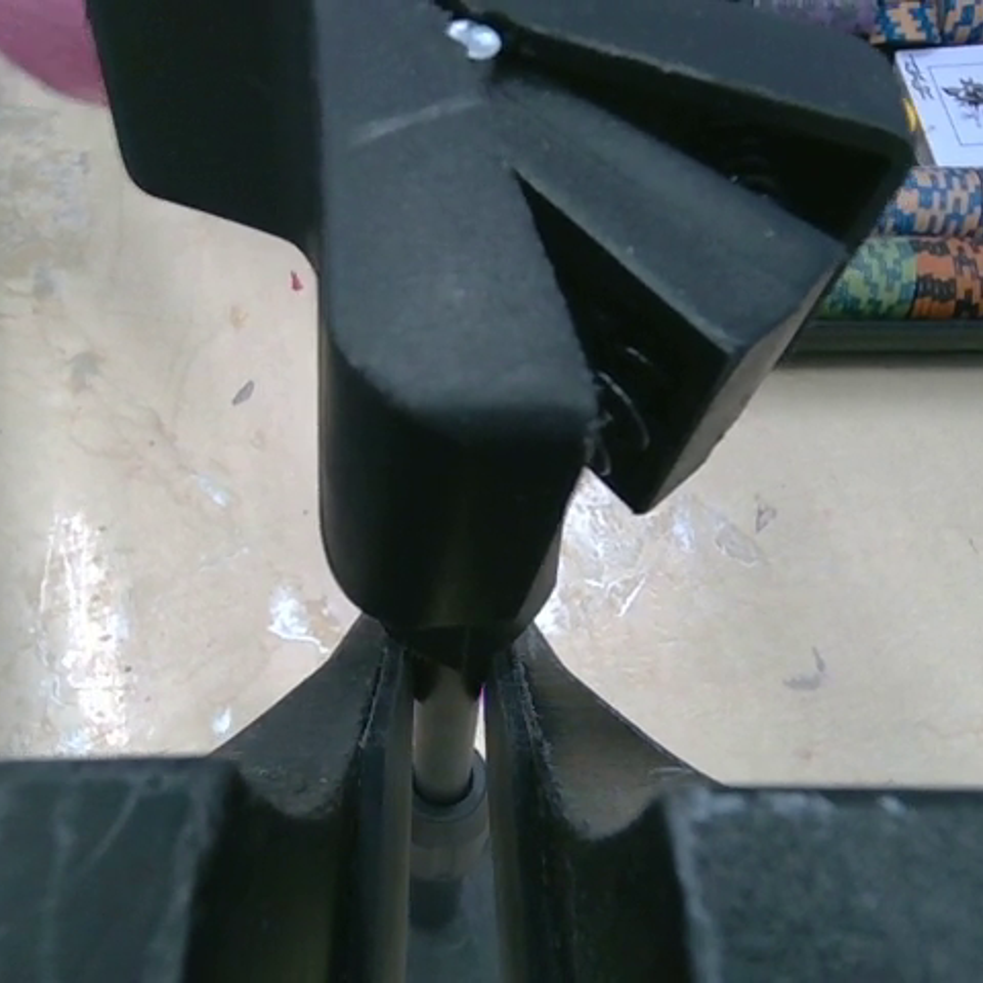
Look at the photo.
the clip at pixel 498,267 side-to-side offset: 0.5 cm to the right.
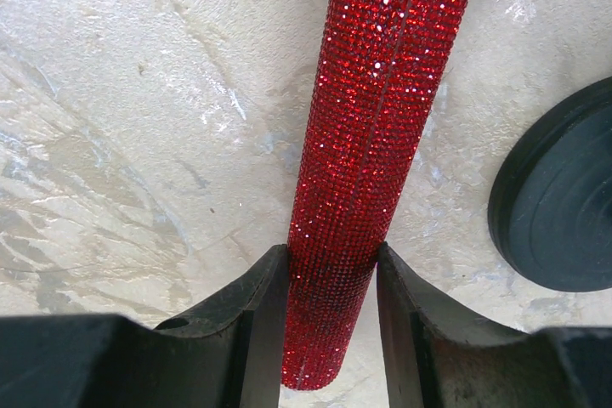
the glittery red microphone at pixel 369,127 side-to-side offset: 1.2 cm to the right.
